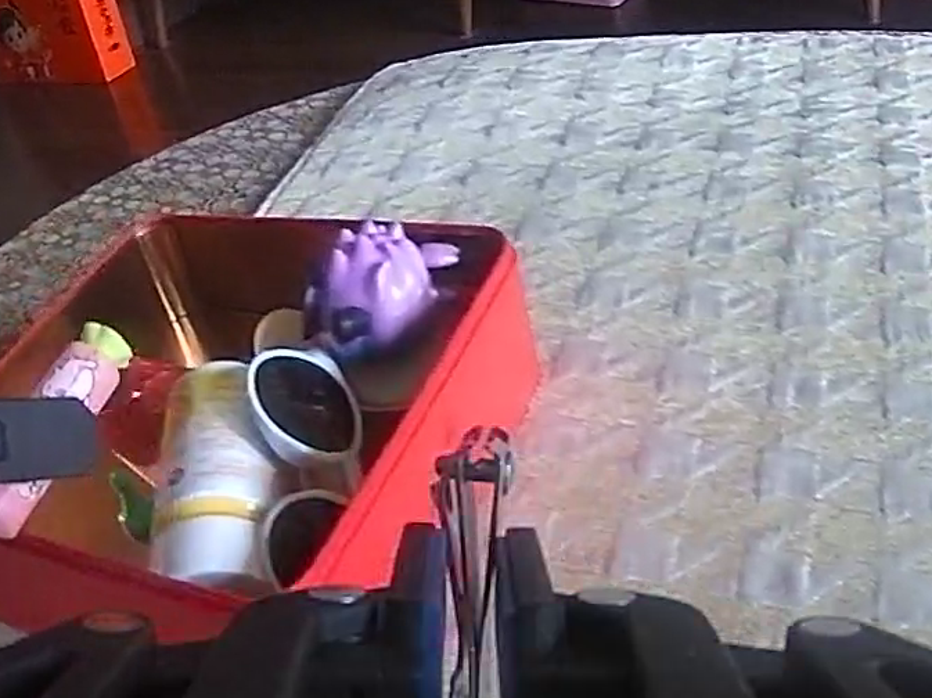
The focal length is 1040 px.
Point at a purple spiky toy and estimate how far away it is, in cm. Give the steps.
Pixel: (367, 303)
Edge pixels: (338, 357), (404, 231)
Apparent size = √((404 - 338)² + (357 - 231)²) = 142 px
True size ≈ 5.1 cm
Depth = focal length × true size / apparent size = 1040 × 5.1 / 142 = 37.4 cm
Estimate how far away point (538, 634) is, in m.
0.099
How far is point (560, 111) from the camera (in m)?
0.585
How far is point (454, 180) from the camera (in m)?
0.552
